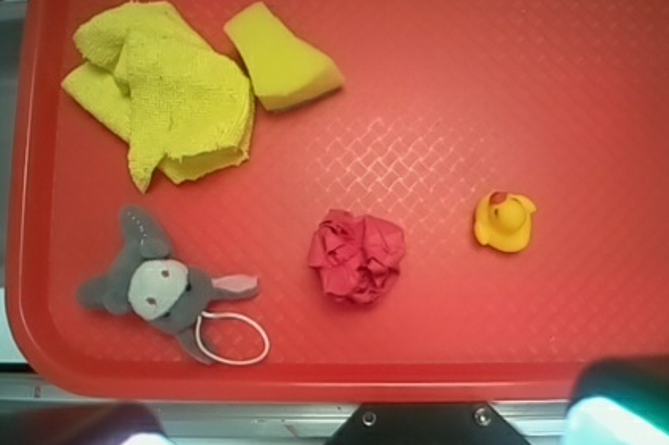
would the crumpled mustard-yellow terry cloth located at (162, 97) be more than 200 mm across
No
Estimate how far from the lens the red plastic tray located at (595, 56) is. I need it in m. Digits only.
0.303
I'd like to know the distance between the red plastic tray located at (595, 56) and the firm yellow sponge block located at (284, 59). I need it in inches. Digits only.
7.1
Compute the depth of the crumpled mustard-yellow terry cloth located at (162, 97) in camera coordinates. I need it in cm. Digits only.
26.5
